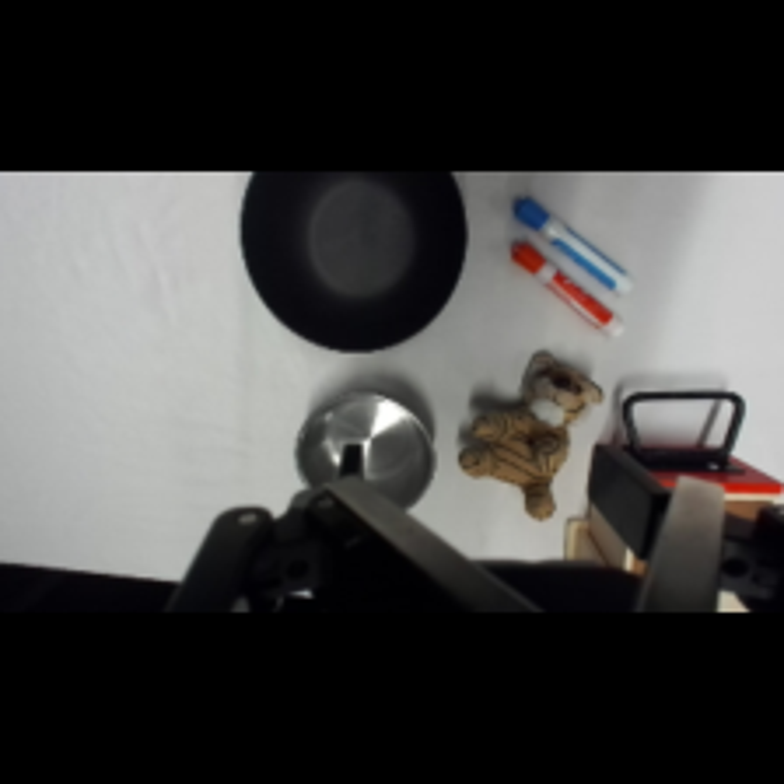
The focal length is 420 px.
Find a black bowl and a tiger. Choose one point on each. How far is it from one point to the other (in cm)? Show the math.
Black bowl: pixel (355, 257), depth ≈ 38.9 cm
Tiger: pixel (530, 432), depth ≈ 39.1 cm
Gap across the image ≈ 22.8 cm
Depth gap = 39.1 - 38.9 = 0.2 cm
Distance = √(gap across the image² + depth gap²) = √(22.8² + 0.2²) = 22.8 cm
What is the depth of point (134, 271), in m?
0.408
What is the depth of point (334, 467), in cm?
45.6
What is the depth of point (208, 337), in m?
0.425
